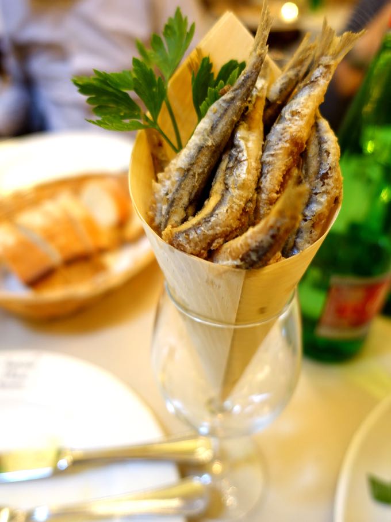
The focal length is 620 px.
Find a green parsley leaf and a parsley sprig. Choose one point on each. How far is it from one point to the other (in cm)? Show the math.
Green parsley leaf: at (169, 46), depth ≈ 31.4 cm
Parsley sprig: at (154, 83), depth ≈ 29.1 cm
Offset in the image plane ≈ 2.6 cm
Depth offset = 31.4 - 29.1 = 2.3 cm
Distance = √(offset in the image plane² + depth offset²) = √(2.6² + 2.3²) = 3.5 cm
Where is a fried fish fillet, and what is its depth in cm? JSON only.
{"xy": [298, 119], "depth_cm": 26.6}
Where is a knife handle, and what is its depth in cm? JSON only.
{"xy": [150, 451], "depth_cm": 39.5}
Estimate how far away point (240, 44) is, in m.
0.31
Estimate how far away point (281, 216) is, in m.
0.23
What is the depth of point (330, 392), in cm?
46.1
